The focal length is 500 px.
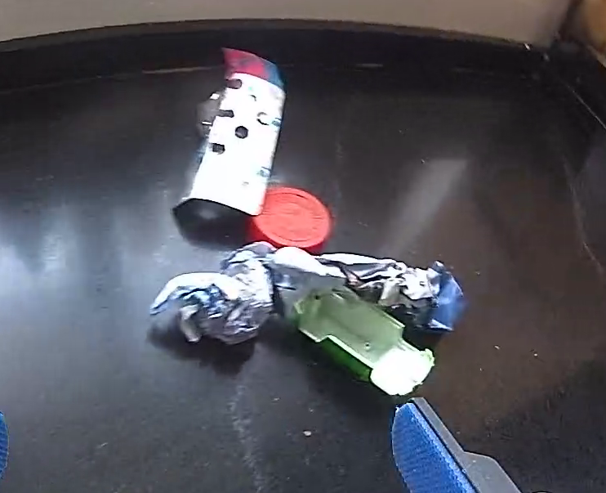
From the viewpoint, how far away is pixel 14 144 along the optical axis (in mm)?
312

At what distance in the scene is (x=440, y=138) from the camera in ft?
1.451

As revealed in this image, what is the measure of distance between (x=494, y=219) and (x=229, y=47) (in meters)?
0.266

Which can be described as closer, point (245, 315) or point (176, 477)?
point (176, 477)

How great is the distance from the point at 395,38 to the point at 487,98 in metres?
0.128

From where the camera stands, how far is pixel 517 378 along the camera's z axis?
0.302m

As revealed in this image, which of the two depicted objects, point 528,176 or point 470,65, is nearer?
point 528,176

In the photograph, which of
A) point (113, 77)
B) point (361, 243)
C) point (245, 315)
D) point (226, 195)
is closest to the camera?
point (245, 315)

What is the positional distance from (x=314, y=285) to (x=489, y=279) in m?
0.154

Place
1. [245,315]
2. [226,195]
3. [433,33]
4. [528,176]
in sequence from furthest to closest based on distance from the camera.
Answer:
[433,33] > [528,176] > [226,195] > [245,315]

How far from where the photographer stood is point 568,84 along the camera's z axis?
0.571 m

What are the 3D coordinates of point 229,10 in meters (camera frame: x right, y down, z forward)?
(-0.056, -0.206, 0.402)

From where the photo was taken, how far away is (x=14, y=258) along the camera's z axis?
0.257 metres

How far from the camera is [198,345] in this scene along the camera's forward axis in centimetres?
25.8

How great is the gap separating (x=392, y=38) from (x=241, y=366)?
0.376 metres

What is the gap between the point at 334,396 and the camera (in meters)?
0.261

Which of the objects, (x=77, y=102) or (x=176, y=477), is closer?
(x=176, y=477)

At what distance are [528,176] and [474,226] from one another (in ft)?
0.405

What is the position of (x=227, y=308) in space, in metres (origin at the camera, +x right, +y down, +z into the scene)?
(-0.036, 0.030, 0.242)

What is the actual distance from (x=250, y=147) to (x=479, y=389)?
20.9 cm

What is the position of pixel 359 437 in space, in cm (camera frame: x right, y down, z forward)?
(3.3, 9.8, 25.0)

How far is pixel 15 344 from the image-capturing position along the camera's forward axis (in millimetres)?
227

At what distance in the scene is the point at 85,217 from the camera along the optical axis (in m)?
0.289
